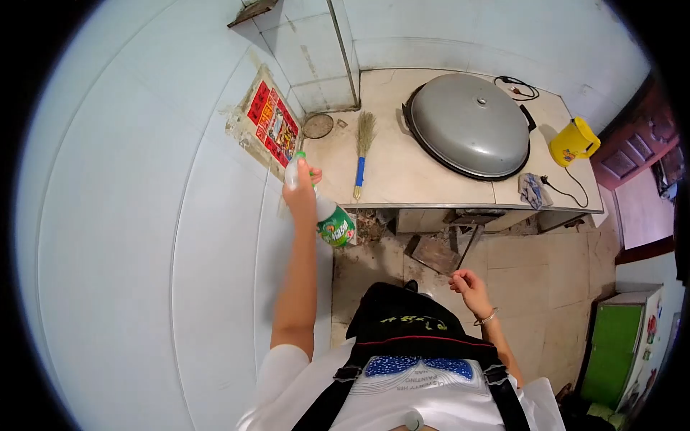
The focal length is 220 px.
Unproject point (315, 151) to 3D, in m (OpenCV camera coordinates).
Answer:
(-0.166, -0.335, 0.905)

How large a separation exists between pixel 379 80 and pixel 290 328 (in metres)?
1.16

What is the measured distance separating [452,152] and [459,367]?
0.70 metres

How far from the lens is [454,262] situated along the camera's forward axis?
1.22 meters

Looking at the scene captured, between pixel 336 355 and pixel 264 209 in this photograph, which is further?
pixel 264 209

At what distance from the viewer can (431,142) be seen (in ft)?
2.53

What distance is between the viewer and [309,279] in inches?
15.07

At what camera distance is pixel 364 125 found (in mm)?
861

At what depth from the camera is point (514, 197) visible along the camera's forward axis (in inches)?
27.82

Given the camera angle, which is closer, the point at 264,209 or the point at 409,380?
the point at 409,380

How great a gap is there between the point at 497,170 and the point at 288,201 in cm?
72.8

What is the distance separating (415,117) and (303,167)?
66.9 centimetres

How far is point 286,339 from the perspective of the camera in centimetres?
32.8

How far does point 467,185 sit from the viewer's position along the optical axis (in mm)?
734

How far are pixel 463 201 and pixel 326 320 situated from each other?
1158 mm

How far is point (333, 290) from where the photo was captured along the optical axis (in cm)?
144.2

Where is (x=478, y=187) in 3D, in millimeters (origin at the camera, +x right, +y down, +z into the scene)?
(463, -156, 727)

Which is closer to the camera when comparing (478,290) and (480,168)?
(478,290)

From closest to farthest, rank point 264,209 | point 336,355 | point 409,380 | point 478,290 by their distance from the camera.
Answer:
point 409,380
point 336,355
point 478,290
point 264,209

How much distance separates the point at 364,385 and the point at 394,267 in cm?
119.8

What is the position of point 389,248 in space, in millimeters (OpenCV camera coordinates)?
(230, 130, 1451)

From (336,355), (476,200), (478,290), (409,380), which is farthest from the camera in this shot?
(476,200)

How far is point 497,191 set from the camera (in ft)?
2.37
